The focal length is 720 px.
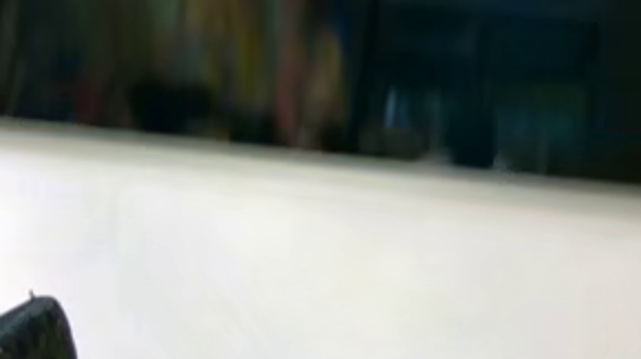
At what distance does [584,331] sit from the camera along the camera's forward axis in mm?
632

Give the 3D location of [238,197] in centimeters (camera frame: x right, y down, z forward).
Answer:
(-7.3, 1.5, 69.7)

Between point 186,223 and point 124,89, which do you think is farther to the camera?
point 124,89

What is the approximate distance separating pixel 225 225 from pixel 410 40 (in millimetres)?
251

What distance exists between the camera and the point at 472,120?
0.68m

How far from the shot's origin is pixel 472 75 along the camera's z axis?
0.68 metres

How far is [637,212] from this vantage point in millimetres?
628

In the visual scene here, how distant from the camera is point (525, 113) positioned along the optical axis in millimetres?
672

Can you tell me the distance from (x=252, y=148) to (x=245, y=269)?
118 mm

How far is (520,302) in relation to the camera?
0.64 metres

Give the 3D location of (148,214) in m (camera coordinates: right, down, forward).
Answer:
(-0.159, 0.031, 0.713)

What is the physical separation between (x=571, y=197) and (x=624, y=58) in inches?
5.77

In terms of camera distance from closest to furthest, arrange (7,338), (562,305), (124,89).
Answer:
1. (7,338)
2. (562,305)
3. (124,89)

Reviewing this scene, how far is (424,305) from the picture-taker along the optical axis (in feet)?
2.17

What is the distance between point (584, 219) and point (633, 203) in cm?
4.8

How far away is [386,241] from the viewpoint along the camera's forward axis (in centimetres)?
66.9

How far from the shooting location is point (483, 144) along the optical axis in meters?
0.68

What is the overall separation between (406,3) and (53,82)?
1.231 ft

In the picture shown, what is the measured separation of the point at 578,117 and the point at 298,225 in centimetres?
28.5

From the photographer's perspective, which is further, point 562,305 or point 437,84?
point 437,84

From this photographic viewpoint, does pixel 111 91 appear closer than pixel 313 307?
No

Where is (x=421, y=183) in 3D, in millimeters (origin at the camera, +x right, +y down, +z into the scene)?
(96, 4, 664)

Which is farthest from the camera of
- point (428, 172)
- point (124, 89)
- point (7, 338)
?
point (124, 89)
